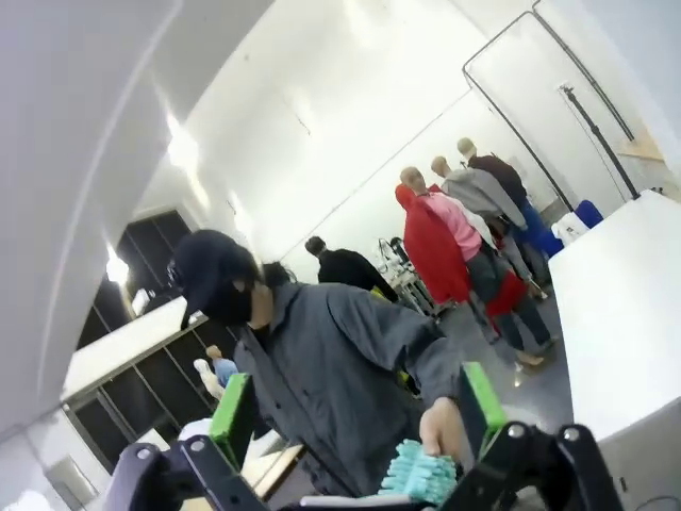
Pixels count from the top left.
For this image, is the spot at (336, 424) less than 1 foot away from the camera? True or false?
False.
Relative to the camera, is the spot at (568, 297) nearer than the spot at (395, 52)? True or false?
True.
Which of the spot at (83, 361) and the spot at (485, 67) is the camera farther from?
The spot at (83, 361).
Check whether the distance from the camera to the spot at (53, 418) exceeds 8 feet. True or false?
True.
